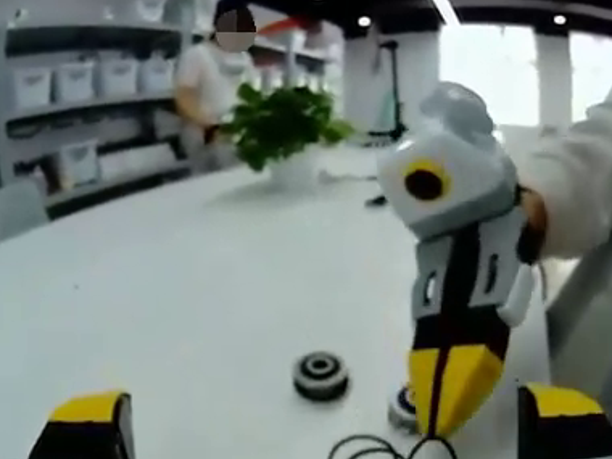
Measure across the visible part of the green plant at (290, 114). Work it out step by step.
Actual span ≈ 28.9 cm
Edge pixels: (228, 136), (332, 100)
Span in the image = √((332 - 228)² + (136 - 100)²) = 110 px
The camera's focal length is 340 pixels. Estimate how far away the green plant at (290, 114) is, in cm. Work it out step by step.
Distance = focal length × actual span / span in the image = 340 × 28.9 / 110 = 89.3 cm
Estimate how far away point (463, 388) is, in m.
0.138
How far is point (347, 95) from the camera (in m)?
4.816
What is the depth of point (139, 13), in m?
1.796
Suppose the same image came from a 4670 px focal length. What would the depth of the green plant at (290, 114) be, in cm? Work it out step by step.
Distance = focal length × actual span / span in the image = 4670 × 28.9 / 110 = 1226.9 cm
